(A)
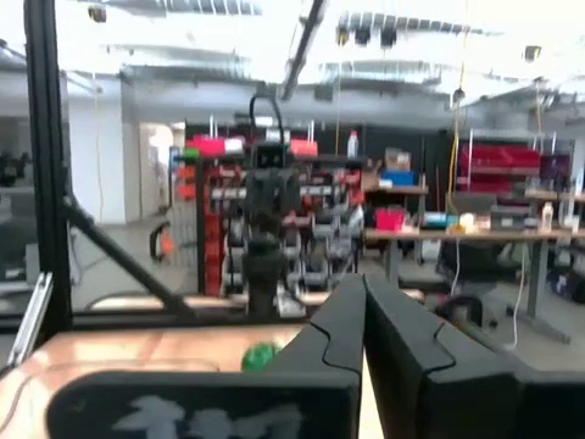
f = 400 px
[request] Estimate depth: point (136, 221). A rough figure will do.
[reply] 5.0 m
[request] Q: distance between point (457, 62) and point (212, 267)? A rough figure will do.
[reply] 3.9 m
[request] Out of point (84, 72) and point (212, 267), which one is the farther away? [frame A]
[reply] Point (84, 72)
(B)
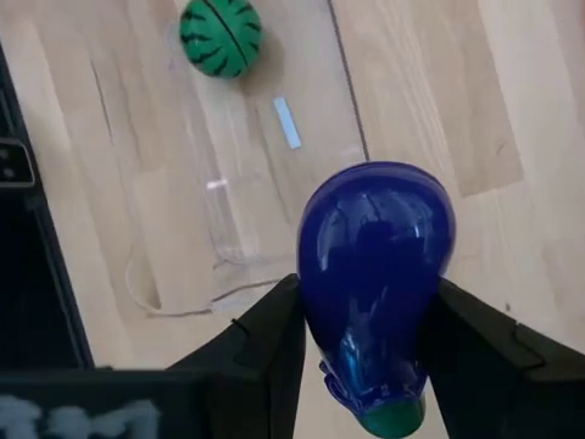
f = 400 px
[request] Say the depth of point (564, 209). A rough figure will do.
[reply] 0.3 m
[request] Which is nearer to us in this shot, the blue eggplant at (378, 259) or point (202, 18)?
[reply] The blue eggplant at (378, 259)
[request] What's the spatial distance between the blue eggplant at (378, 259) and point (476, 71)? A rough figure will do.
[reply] 0.3 m
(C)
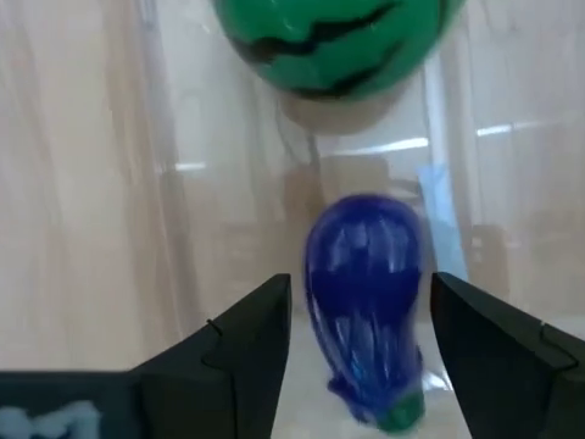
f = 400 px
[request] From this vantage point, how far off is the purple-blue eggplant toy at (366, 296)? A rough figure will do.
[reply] 0.1 m
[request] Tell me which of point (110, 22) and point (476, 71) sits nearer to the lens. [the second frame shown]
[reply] Point (476, 71)
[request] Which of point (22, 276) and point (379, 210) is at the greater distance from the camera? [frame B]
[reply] Point (22, 276)
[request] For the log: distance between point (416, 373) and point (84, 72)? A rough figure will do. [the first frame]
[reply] 5.7 m
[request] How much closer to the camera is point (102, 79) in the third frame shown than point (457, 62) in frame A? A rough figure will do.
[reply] 4.6 m
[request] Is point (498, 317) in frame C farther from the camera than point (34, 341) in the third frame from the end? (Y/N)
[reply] N
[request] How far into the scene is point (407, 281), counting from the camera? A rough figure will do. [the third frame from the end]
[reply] 3.2 m
